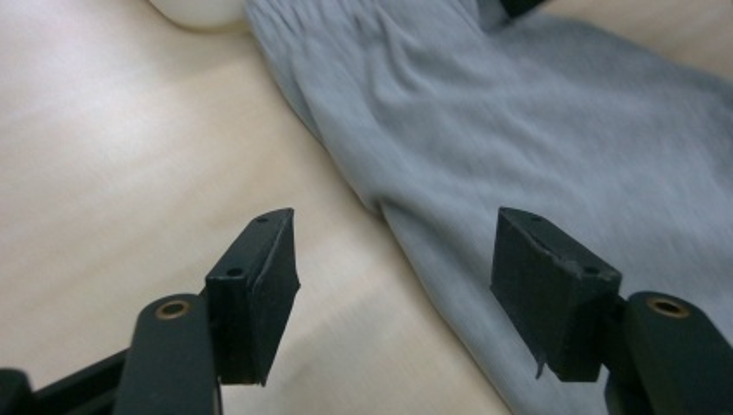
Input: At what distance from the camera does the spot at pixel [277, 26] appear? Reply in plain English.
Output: The depth is 235 mm.
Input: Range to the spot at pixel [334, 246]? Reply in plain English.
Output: It's about 159 mm away.
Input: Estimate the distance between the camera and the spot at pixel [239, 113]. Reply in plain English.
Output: 201 mm, roughly.
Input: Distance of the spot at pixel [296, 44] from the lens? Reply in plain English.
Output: Depth: 226 mm.
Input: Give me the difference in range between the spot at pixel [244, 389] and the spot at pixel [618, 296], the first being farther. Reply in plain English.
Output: My estimate is 57 mm.
